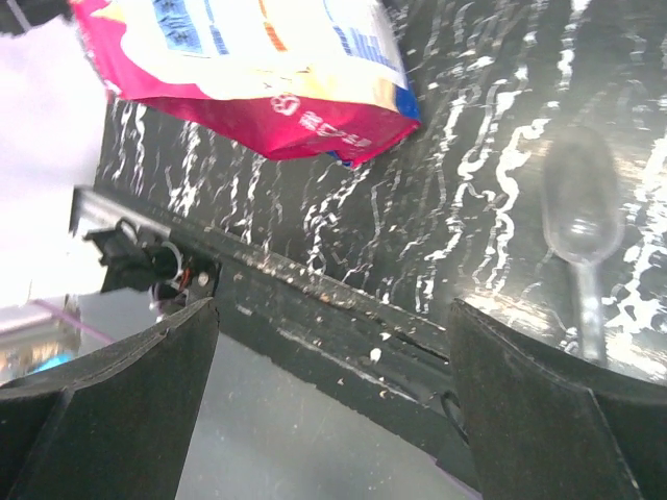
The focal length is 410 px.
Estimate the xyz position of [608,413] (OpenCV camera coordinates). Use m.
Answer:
(0.041, 0.024, 0.060)

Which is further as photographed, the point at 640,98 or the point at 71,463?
the point at 640,98

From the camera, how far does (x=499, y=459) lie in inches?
3.91

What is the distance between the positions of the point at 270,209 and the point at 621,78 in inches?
16.68

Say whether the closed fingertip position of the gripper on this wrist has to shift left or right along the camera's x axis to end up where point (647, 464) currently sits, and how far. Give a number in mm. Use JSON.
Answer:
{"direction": "right", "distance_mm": 45}

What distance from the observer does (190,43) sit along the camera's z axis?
0.28 m

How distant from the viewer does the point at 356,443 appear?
54.1 cm

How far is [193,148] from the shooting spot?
2.123ft

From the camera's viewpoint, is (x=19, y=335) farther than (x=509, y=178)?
Yes

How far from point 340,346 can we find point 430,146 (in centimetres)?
27.7

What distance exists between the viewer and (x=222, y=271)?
0.64 meters

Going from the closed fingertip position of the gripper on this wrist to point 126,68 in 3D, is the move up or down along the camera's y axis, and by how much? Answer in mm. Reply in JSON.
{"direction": "up", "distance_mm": 137}

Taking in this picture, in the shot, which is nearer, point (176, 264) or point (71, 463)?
point (71, 463)

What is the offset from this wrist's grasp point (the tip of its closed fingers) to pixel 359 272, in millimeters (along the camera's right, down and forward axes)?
(33, 3, 371)

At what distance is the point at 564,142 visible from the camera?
0.40 metres

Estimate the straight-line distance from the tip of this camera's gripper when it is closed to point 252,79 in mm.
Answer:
222

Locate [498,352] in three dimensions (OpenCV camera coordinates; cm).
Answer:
(4.0, 2.4, 9.9)

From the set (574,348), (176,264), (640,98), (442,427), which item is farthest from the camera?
(176,264)

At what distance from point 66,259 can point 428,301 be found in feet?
1.49

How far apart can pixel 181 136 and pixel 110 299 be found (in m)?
0.36

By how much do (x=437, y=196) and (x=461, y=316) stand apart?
0.35 m

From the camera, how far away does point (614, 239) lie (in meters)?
0.38

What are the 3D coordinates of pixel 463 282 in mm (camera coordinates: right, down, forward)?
(144, 32, 456)

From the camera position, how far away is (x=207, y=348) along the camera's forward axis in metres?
0.14

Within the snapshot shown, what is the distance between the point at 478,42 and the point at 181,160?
46.9 cm

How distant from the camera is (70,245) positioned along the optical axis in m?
0.54

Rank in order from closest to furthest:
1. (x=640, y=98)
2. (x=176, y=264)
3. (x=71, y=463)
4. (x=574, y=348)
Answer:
1. (x=71, y=463)
2. (x=640, y=98)
3. (x=574, y=348)
4. (x=176, y=264)
